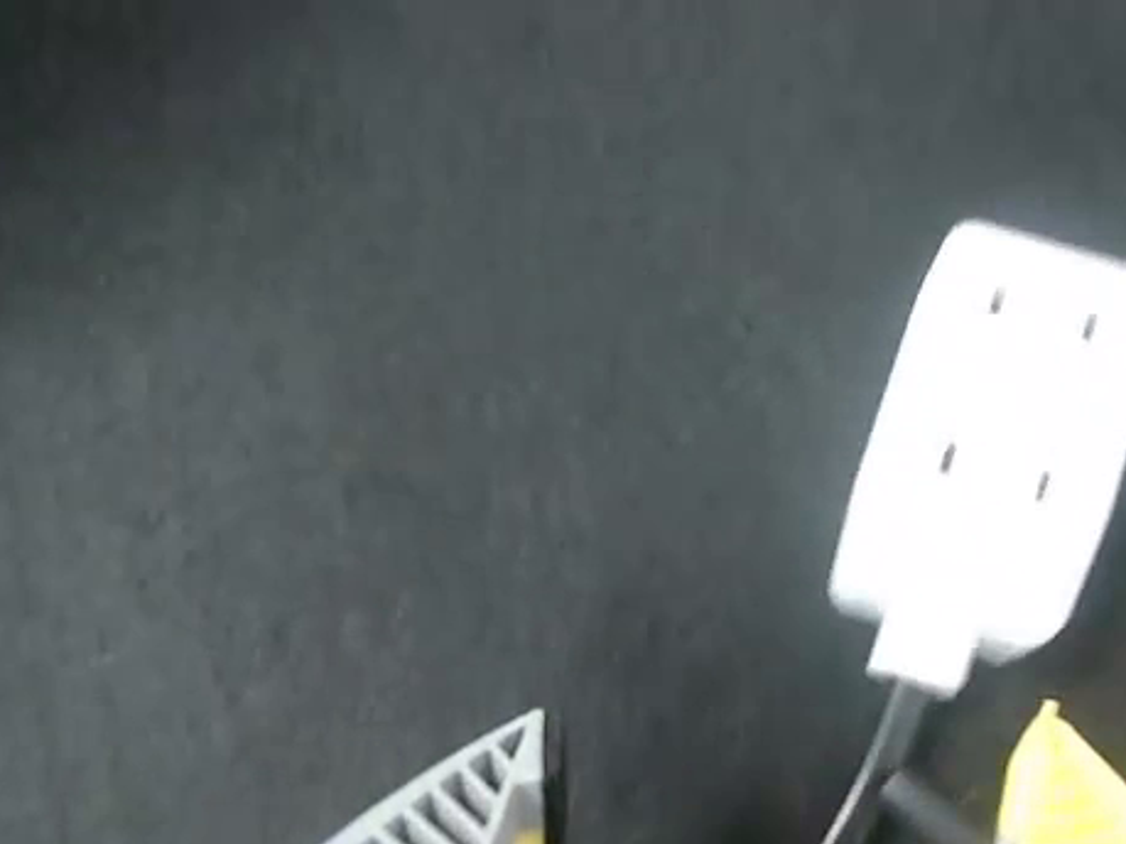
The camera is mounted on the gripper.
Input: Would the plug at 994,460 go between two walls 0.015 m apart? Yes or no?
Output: no
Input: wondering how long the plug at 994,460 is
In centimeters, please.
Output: 5.9 cm
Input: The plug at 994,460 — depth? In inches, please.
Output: 5.3 in
